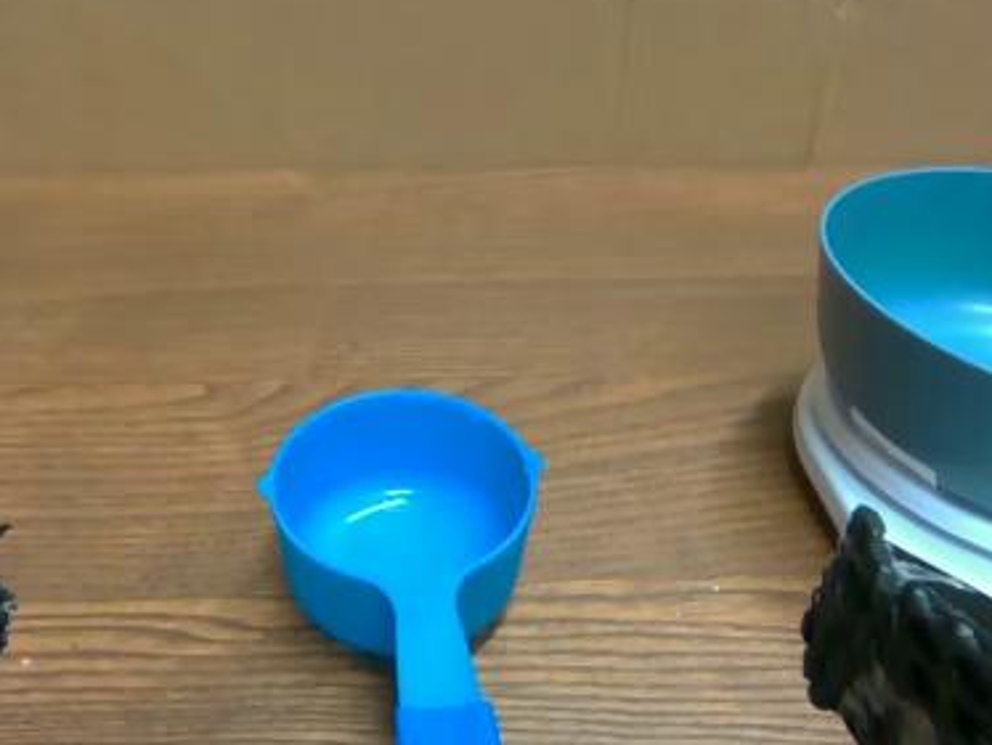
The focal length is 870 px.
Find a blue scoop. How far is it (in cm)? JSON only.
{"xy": [401, 483], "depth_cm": 33.0}
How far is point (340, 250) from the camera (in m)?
0.513
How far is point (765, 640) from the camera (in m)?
0.284
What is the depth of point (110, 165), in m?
0.611
